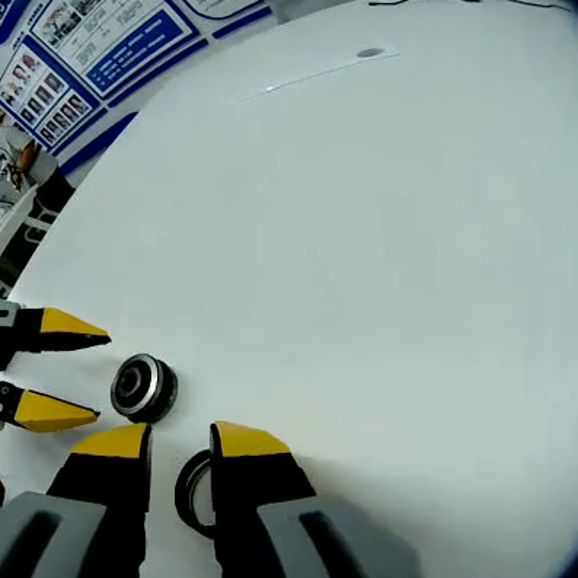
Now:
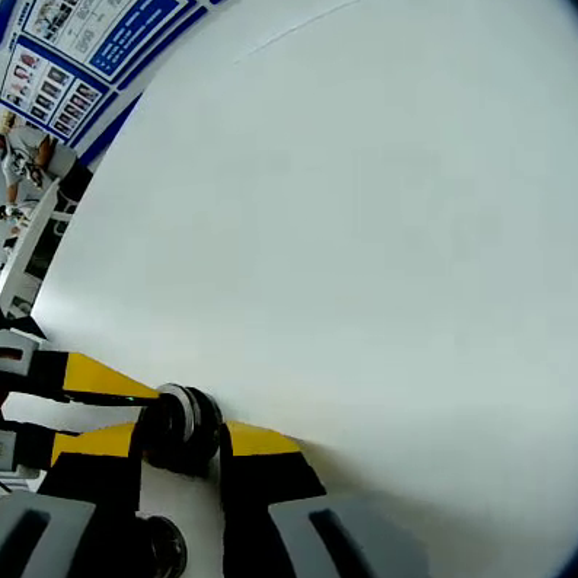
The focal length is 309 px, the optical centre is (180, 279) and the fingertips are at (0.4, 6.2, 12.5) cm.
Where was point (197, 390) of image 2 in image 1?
[166, 366]
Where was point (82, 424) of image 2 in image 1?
[48, 384]
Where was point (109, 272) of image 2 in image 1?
[92, 277]
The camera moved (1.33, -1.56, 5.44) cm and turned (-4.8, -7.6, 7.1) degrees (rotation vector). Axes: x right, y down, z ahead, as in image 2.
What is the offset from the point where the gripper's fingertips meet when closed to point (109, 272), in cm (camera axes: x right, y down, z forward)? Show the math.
Same point in image 1: (92, 277)
Lens distortion: too large to triangulate
Estimated depth ≈ 31.5 cm
Right of the camera = (x - centre x) · depth / focal length = (109 - 180) · 31.5 / 309 = -7.2 cm
Down from the camera = (y - centre y) · depth / focal length = (272 - 279) · 31.5 / 309 = -0.7 cm
From the fingertips = (right, down, depth) - fingertips = (-7.2, -0.7, 31.5) - (0.4, 6.2, 12.5) = (-7.6, -6.9, 19.0) cm
Between the fingers? no
